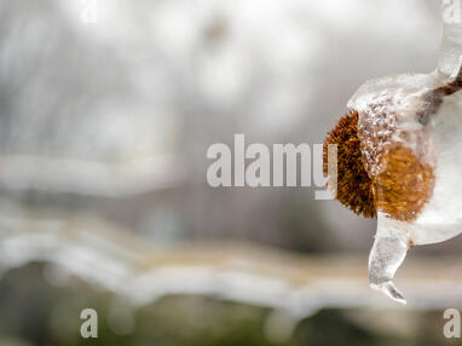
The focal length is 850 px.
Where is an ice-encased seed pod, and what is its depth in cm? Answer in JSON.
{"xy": [428, 163], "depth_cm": 19.1}
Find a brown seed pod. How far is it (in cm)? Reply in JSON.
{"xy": [350, 167], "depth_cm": 21.0}
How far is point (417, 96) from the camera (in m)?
0.195
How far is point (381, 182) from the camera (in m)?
0.195
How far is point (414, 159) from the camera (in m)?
0.191
